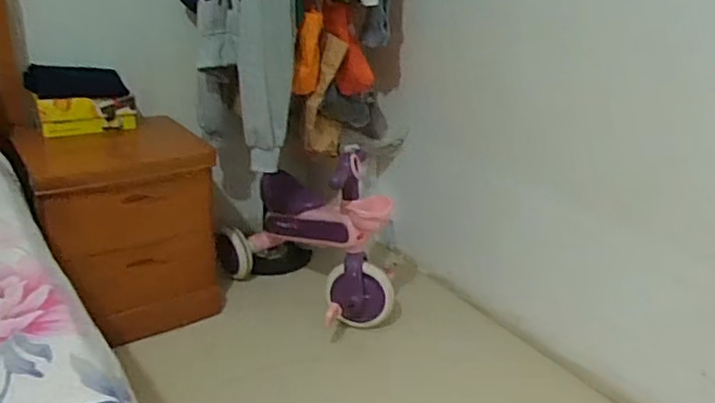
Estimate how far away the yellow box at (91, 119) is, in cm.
177.8
